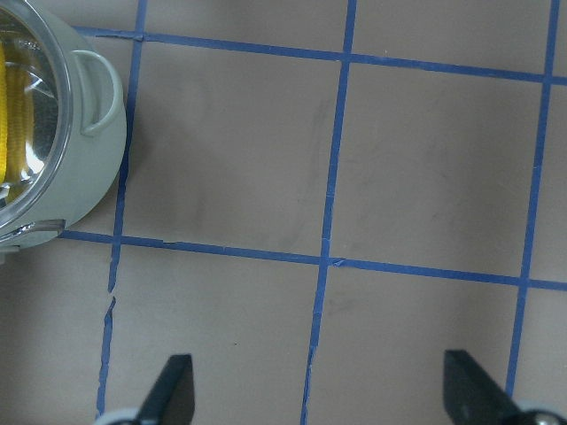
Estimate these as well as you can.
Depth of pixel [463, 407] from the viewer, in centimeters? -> Around 13 centimeters.
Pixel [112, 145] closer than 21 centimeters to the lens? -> no
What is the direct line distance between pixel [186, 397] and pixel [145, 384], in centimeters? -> Looks like 40 centimeters.
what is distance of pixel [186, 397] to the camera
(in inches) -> Approximately 5 inches.
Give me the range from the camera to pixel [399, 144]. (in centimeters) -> Approximately 48 centimeters.
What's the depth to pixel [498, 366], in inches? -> Depth: 19 inches.
